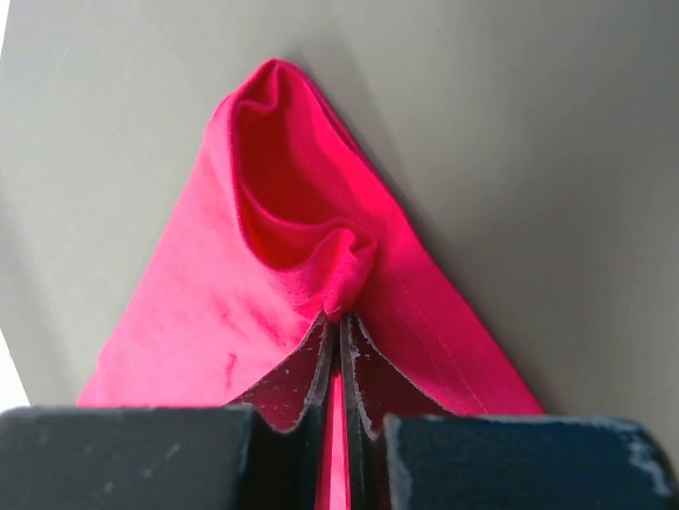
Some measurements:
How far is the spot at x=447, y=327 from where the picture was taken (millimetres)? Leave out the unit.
123
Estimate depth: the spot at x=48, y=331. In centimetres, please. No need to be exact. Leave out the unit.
45
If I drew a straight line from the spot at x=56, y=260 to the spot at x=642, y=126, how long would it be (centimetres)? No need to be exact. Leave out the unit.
40
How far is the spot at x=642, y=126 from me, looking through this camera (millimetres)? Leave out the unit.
84
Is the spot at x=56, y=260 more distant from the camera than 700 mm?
No.
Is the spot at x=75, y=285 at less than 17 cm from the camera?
No.
